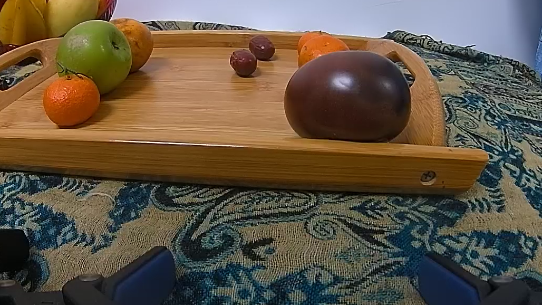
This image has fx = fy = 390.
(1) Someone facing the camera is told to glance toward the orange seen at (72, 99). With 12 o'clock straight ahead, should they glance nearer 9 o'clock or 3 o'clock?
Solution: 3 o'clock
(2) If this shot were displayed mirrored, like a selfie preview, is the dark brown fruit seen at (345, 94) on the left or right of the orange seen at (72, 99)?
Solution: left
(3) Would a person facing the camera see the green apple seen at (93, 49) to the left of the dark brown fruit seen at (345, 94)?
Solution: no
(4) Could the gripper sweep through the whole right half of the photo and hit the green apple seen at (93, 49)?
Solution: no
